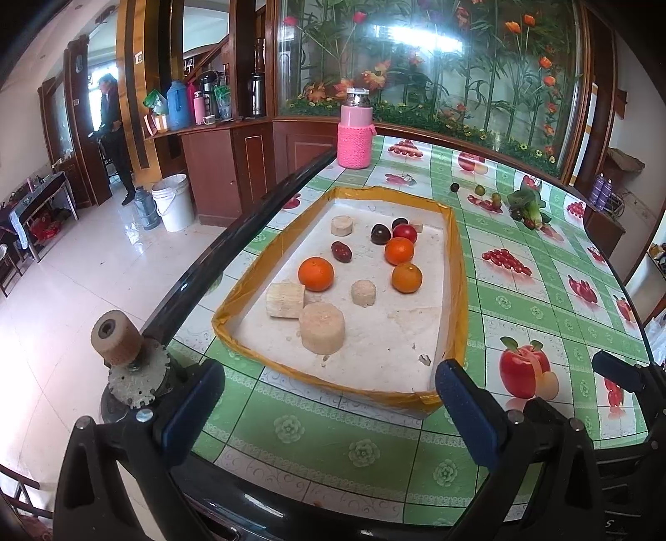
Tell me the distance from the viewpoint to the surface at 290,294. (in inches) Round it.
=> 9 in
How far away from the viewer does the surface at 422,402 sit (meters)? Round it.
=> 0.14 m
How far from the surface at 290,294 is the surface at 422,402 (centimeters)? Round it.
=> 14 cm
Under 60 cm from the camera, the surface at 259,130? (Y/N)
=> N
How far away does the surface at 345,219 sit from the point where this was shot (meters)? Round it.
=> 0.33 m
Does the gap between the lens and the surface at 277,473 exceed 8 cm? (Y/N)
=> Y
